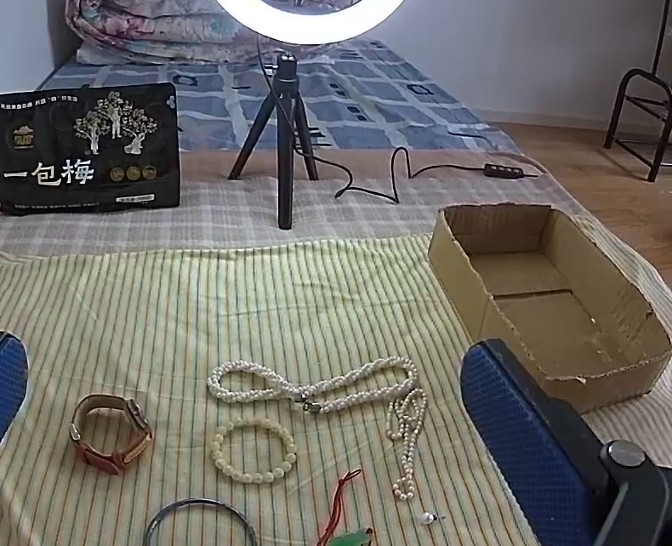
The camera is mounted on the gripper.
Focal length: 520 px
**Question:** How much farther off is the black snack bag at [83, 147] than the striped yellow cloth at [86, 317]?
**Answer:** 11.1 centimeters

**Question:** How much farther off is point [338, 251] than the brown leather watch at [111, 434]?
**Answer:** 23.0 centimeters

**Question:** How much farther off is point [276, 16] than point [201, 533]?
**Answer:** 22.5 centimeters

